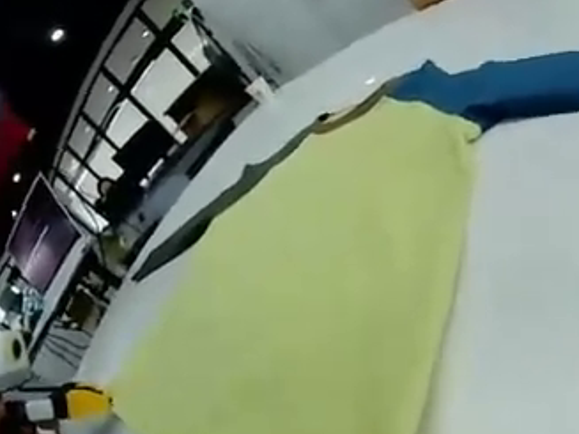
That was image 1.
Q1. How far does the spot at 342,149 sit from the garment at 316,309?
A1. Straight line: 0.21 m.

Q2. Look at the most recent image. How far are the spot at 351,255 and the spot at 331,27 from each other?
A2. I get 2.82 m.

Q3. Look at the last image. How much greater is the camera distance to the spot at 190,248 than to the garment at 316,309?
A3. It's 0.32 m deeper.

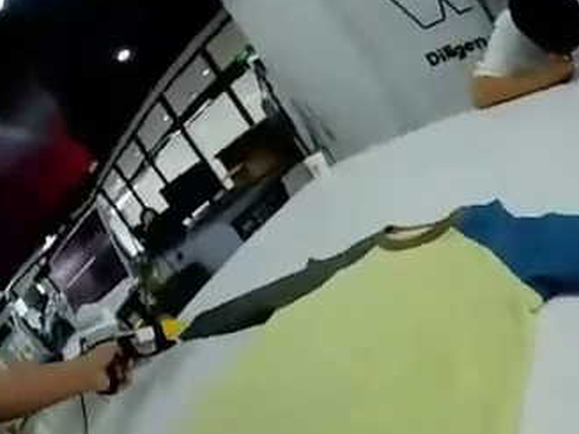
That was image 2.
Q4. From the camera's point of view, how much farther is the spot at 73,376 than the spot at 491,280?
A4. Roughly 0.19 m farther from the camera.

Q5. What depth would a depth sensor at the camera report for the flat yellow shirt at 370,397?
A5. Roughly 0.27 m.

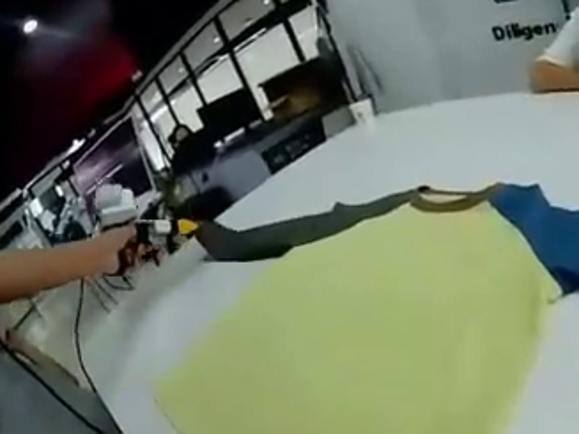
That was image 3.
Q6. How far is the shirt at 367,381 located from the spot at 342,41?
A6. About 2.77 m, straight-line.

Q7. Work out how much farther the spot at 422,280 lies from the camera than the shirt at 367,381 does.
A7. 0.08 m behind.

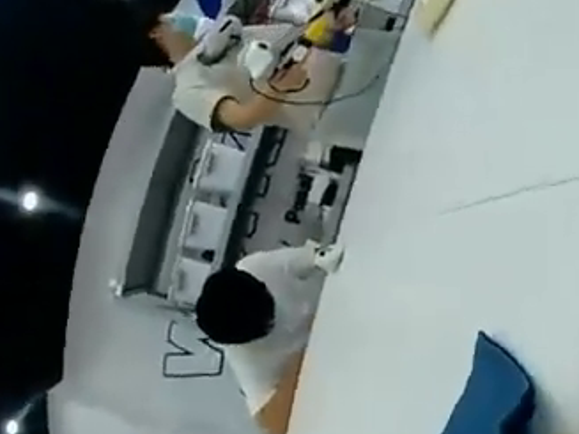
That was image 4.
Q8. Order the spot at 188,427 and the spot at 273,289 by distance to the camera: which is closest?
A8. The spot at 273,289 is nearer the lens.

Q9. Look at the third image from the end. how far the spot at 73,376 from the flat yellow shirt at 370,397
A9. Roughly 0.48 m.

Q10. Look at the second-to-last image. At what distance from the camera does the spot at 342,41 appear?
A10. 2.59 m.

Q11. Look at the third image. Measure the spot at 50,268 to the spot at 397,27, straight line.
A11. Looks like 2.66 m.

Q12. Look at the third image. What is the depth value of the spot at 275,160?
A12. Estimated at 2.57 m.

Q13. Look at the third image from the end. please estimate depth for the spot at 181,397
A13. Roughly 0.49 m.

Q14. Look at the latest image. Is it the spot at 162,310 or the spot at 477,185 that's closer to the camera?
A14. The spot at 477,185 is the nearer one.

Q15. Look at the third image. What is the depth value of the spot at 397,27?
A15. Looks like 2.43 m.

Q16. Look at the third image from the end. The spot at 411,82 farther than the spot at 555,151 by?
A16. Roughly 2.22 m.

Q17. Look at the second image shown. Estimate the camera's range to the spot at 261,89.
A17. That's 2.98 m.

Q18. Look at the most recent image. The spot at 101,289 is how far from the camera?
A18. Roughly 2.62 m from the viewpoint.

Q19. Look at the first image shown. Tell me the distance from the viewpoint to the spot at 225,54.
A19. Around 2.72 m.

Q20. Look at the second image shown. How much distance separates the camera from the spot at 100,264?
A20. It's about 0.96 m away.

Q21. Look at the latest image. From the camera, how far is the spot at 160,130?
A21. 2.76 m.

